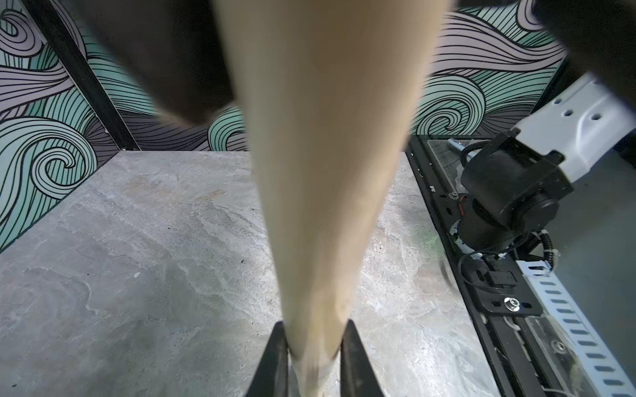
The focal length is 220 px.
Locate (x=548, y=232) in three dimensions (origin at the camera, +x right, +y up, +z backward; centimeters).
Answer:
(36.3, -4.3, -34.4)

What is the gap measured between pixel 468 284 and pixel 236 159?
1.592 ft

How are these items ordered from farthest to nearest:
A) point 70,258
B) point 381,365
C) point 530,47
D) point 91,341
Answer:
point 530,47 → point 70,258 → point 91,341 → point 381,365

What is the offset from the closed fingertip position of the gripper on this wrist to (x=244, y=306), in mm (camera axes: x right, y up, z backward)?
(-91, -76, -196)

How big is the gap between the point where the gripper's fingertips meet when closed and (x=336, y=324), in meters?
0.027

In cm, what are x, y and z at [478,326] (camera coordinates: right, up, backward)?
(19.7, -13.8, -26.6)

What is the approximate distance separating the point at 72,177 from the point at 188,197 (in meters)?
0.300

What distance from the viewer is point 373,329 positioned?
267 millimetres

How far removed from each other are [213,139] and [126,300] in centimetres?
40.7

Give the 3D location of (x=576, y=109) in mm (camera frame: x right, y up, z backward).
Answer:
(254, 85, -215)

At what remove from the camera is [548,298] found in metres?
0.280

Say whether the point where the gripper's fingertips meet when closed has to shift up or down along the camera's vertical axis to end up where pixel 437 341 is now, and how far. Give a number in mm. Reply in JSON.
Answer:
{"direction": "down", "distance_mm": 100}

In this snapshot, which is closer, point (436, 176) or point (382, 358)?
point (382, 358)

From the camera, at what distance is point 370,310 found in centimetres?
28.3

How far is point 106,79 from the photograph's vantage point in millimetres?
510

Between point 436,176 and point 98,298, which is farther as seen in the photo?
point 436,176

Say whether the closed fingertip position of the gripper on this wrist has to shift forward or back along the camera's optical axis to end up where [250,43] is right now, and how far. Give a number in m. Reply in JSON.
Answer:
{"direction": "back", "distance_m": 0.060}

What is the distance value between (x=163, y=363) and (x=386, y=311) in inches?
10.45

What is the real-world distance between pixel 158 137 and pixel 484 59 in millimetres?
801

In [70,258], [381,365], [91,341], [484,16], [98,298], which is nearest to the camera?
[381,365]

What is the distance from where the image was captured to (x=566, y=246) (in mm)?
328

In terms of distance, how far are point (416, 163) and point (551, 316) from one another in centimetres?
30.9

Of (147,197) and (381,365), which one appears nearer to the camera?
(381,365)

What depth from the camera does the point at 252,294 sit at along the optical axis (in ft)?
0.990

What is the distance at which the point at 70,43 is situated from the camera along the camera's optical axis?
46.2 cm

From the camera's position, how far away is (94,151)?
53.8cm

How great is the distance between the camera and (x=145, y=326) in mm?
277
